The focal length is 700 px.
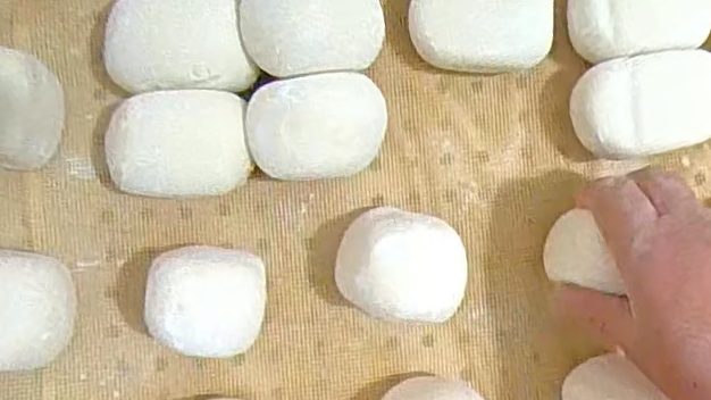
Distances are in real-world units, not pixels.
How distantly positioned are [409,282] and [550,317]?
10.3 centimetres

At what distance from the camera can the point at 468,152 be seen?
1.261ft

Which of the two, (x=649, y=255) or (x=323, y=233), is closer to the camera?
(x=649, y=255)

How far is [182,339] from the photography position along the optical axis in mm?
313

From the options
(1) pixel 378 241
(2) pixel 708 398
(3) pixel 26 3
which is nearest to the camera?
(2) pixel 708 398

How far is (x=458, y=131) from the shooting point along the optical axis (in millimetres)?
384

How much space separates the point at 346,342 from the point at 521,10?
195mm

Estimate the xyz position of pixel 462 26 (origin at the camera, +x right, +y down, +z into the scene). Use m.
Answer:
(0.054, -0.087, 0.352)

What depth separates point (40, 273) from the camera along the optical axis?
1.068 feet

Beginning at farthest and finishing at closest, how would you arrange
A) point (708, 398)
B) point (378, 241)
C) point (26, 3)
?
point (26, 3)
point (378, 241)
point (708, 398)

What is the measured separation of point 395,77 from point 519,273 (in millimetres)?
127

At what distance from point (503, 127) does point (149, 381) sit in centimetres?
23.6

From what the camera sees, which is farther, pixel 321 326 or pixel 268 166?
pixel 321 326

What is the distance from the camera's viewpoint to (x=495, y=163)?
1.267ft

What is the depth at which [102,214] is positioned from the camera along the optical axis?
1.204 ft

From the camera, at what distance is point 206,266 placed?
321 millimetres

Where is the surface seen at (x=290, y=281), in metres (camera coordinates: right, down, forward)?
(-0.035, 0.044, 0.377)

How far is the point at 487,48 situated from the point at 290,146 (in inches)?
4.54

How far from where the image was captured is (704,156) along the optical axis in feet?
1.312

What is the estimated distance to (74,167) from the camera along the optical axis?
14.37 inches

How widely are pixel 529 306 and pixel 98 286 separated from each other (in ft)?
0.757

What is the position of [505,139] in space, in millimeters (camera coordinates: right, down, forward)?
(84, -34, 388)

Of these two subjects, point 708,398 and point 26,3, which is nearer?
point 708,398
